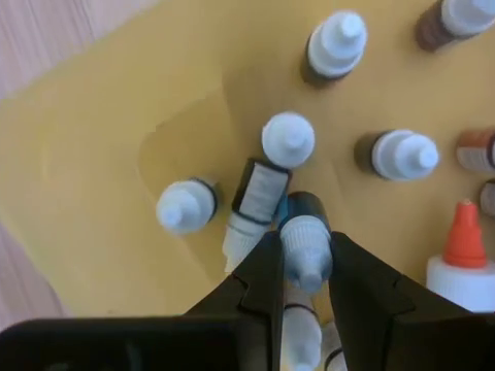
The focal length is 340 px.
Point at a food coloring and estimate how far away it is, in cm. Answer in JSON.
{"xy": [400, 155], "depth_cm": 10.5}
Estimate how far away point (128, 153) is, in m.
0.144
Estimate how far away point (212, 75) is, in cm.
14.1
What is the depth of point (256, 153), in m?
0.145
